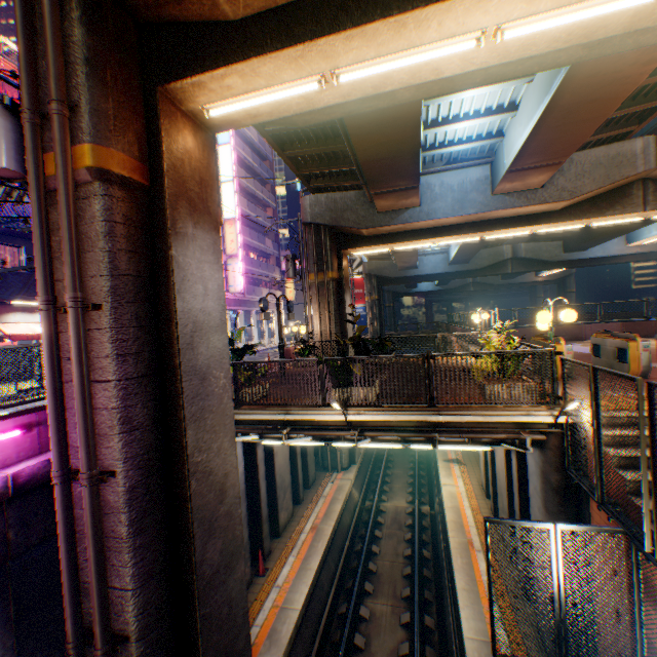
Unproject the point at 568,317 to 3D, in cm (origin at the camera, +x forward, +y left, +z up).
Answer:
(680, -497, 22)

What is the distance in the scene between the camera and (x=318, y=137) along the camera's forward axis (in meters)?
12.9

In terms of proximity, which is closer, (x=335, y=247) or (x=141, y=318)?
(x=141, y=318)

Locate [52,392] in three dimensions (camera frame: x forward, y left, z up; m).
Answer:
(4.78, 4.01, -0.93)

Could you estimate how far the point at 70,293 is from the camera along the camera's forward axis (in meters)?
4.59

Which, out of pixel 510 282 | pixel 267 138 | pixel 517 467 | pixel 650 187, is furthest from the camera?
pixel 510 282

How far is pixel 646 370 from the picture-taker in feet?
28.5

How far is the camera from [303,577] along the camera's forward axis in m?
10.9

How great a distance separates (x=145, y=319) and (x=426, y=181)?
50.1ft

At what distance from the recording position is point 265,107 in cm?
614

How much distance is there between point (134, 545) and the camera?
502 cm

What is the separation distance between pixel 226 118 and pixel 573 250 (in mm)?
38422

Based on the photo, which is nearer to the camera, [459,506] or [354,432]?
[354,432]

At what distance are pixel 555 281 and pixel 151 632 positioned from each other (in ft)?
228

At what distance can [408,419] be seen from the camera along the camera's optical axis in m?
7.57

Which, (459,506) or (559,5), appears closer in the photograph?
(559,5)

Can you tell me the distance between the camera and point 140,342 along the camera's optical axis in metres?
5.23

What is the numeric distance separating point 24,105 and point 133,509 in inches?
242

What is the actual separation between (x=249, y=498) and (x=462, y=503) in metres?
9.27

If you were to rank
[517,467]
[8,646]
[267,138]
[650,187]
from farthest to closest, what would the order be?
[650,187] > [267,138] > [517,467] > [8,646]

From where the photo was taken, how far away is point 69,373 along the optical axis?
515 cm

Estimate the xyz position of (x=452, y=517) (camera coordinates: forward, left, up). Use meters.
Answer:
(13.48, -5.08, -7.77)

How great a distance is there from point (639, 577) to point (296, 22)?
30.8 ft
